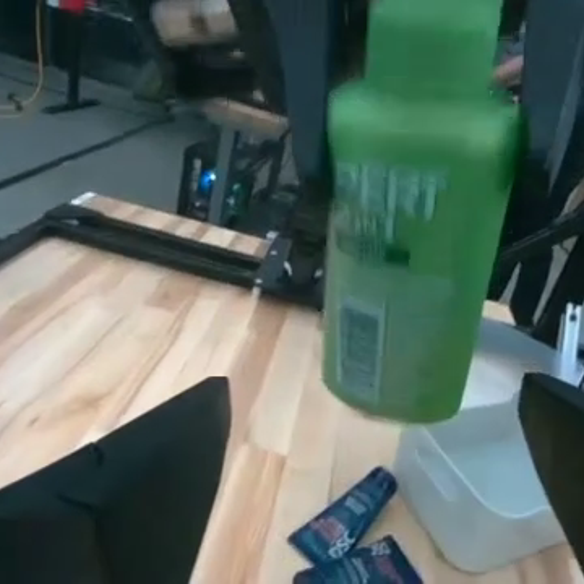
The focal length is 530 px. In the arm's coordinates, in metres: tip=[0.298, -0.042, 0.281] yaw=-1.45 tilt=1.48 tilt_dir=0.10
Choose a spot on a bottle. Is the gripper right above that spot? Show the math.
Bottle: at (416, 211)
Spot straight below the gripper: (382, 388)
Error right in the picture ~ -0.004 m
Error up in the picture ~ 0.007 m
Picture right, in the arm's axes = (cos(yaw), sin(yaw)) = (cos(-1.45), sin(-1.45)) = (0.121, -0.993)
Picture up, in the arm's axes = (-sin(yaw), cos(yaw)) = (0.993, 0.121)
Move = error right * picture right + error up * picture up = -0.004 * (0.121, -0.993) + 0.007 * (0.993, 0.121) = (0.006, 0.005) m
Goal = tip + move = (0.298, -0.042) + (0.006, 0.005) = (0.304, -0.037) m
Length of the move = sqrt(0.006**2 + 0.005**2) = 0.008 m
Lined up (within 0.02 m)? 0.008 < 0.02, so yes
